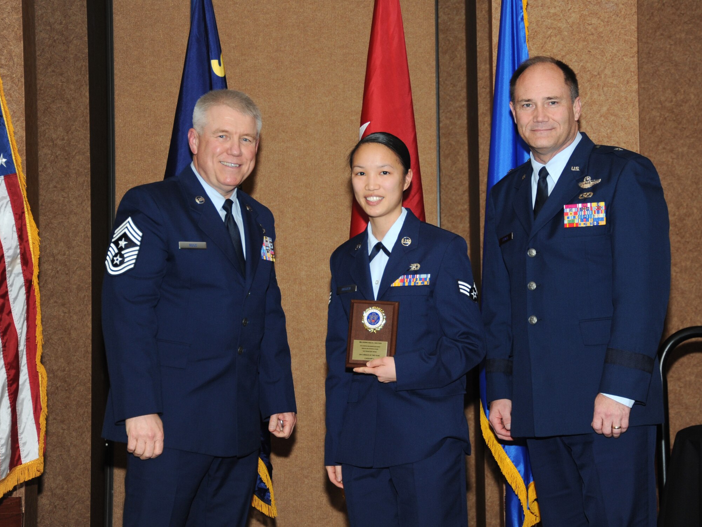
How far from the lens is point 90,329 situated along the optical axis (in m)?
3.59

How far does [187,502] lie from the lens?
2115 mm

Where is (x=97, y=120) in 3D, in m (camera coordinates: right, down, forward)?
(-1.48, -0.83, 3.65)

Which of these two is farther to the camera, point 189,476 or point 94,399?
point 94,399

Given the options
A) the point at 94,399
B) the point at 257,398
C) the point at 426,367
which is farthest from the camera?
the point at 94,399

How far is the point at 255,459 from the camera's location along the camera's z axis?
2402 millimetres

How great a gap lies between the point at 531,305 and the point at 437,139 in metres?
1.91

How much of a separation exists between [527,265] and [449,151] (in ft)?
5.89

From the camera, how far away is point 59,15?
11.8 feet

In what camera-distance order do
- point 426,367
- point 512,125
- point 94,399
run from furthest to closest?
1. point 94,399
2. point 512,125
3. point 426,367

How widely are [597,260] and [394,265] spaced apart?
2.23 ft

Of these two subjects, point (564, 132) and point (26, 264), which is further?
point (26, 264)

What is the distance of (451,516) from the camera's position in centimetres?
203

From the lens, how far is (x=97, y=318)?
142 inches

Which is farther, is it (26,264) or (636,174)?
(26,264)

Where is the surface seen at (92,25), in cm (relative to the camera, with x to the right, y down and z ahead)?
(-151, -138, 364)

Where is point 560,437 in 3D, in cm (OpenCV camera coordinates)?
(71, 59, 213)

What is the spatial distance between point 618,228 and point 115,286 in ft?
5.43

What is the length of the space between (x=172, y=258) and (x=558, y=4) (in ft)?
7.14

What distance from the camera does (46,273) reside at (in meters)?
3.53

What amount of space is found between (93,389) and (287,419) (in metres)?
1.61

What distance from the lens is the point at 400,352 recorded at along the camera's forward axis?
2125mm

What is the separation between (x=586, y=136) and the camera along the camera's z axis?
228 centimetres
